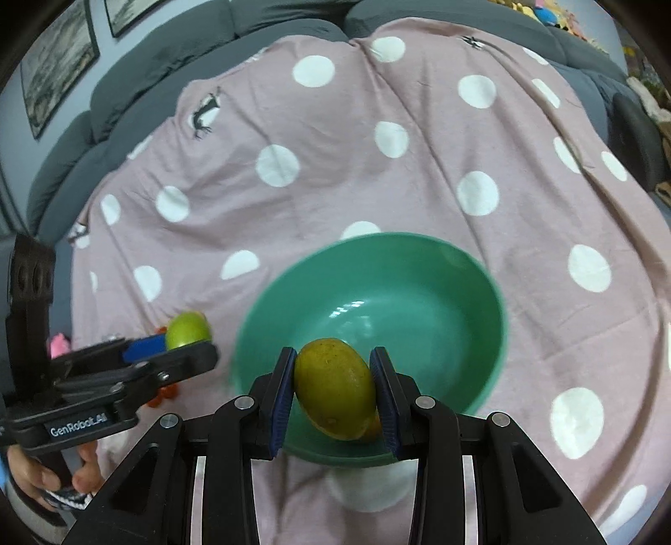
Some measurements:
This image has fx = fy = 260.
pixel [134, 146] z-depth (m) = 0.426
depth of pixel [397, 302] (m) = 0.268
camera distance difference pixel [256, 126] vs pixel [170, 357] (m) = 0.224
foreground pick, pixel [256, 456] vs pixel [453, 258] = pixel [256, 456]
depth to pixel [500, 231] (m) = 0.293
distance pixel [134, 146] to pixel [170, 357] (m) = 0.646
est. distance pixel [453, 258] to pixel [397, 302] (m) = 0.084
